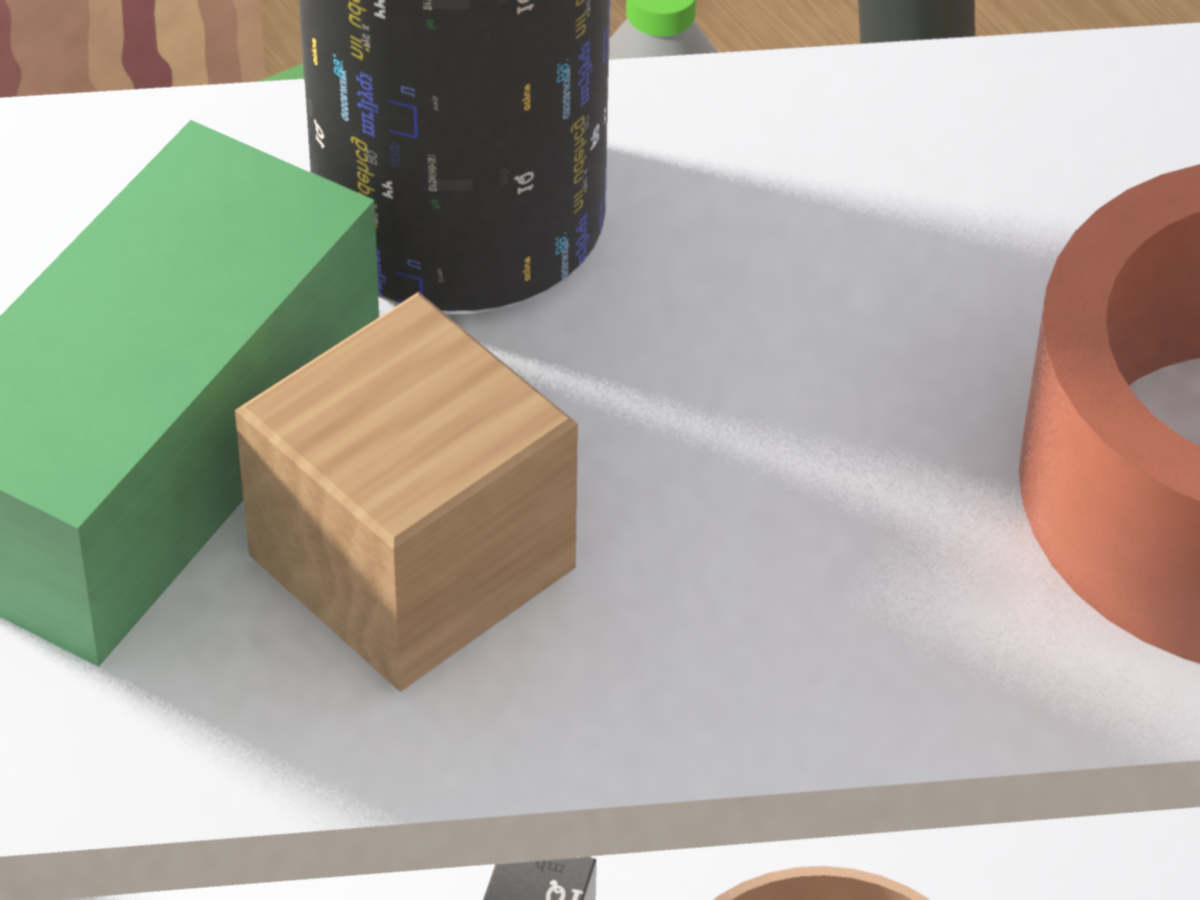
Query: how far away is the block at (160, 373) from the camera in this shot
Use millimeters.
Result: 720 mm
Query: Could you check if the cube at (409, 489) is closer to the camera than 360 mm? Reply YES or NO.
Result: NO
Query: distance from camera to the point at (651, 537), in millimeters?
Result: 751 mm
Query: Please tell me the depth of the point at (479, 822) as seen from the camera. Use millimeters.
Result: 705 mm
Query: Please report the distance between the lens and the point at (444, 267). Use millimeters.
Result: 775 mm
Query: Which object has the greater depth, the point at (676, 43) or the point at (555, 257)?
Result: the point at (676, 43)
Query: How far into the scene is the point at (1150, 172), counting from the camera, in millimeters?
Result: 825 mm
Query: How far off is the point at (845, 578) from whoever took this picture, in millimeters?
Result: 744 mm
